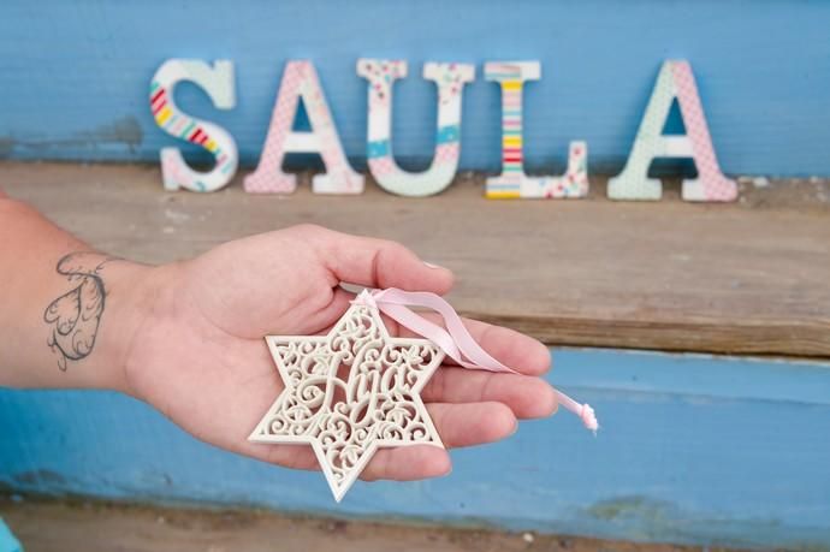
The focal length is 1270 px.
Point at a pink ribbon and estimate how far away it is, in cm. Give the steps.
Location: (451, 336)
Edge pixels: (365, 290), (598, 425)
Apparent span = sqrt((598 - 365)^2 + (425 - 290)^2) = 269 px
True span: about 12.6 cm
Distance = focal length * true span / apparent span = 1270 * 12.6 / 269 = 59.5 cm
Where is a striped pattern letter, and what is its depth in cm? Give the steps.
Location: (515, 143)
Edge pixels: (499, 61), (549, 197)
Apparent span = sqrt((549 - 499)^2 + (197 - 61)^2) = 145 px
True span: about 9.2 cm
Distance = focal length * true span / apparent span = 1270 * 9.2 / 145 = 80.6 cm
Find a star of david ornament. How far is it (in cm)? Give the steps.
Location: (350, 393)
Edge pixels: (249, 439), (439, 350)
Apparent span = sqrt((439 - 249)^2 + (439 - 350)^2) = 210 px
True span: about 9.9 cm
Distance = focal length * true span / apparent span = 1270 * 9.9 / 210 = 59.9 cm
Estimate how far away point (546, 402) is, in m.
0.558
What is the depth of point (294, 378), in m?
0.599
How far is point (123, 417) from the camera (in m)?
0.794
